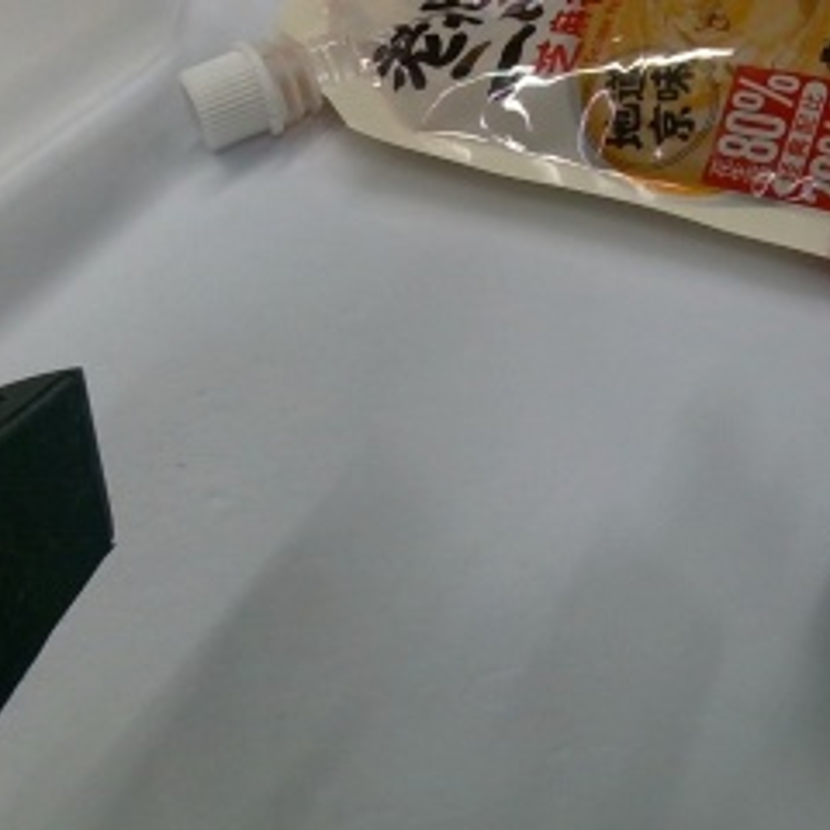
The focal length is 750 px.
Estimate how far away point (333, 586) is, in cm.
12.2
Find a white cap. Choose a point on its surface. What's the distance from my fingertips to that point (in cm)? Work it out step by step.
Where the fingertips would meet: at (489, 428), depth ≈ 11.2 cm
White cap: at (236, 95), depth ≈ 15.9 cm
Forward = object depth − fingertip depth = 15.9 − 11.2 = 4.7 cm
Right of the fingertips ≈ -4.9 cm
Down from the fingertips ≈ -7.0 cm
Straight-line distance = √(forward² + right² + down²) = √(4.7² + (-4.9)² + (-7.0)²) = 9.8 cm
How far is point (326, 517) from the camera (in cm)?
12.8
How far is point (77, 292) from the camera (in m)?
0.157
